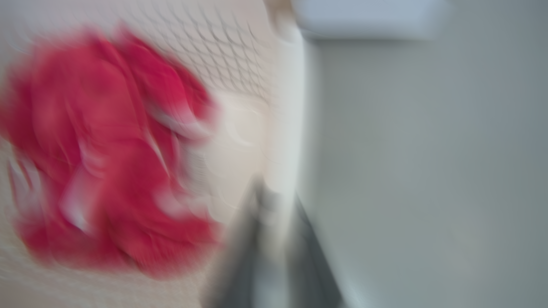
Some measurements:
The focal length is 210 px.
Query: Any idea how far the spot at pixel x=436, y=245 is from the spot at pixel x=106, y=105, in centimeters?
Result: The spot at pixel x=436, y=245 and the spot at pixel x=106, y=105 are 31.0 cm apart.
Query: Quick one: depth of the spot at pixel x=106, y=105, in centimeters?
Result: In camera coordinates, the spot at pixel x=106, y=105 has a depth of 16.4 cm.
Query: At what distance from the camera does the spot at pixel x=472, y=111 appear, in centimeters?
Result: From the viewpoint of this photo, the spot at pixel x=472, y=111 is 19.6 cm away.
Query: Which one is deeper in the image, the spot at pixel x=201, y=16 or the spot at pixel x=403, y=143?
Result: Between the spot at pixel x=201, y=16 and the spot at pixel x=403, y=143, the one that lies farther from the camera is the spot at pixel x=403, y=143.
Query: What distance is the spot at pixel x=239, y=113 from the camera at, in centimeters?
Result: From the lens, the spot at pixel x=239, y=113 is about 21.6 cm away.
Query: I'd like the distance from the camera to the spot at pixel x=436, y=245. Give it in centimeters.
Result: By my estimate, the spot at pixel x=436, y=245 is 19.1 cm from the camera.
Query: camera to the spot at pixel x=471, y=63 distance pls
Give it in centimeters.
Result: Measured from the camera, the spot at pixel x=471, y=63 is 20.0 cm away.
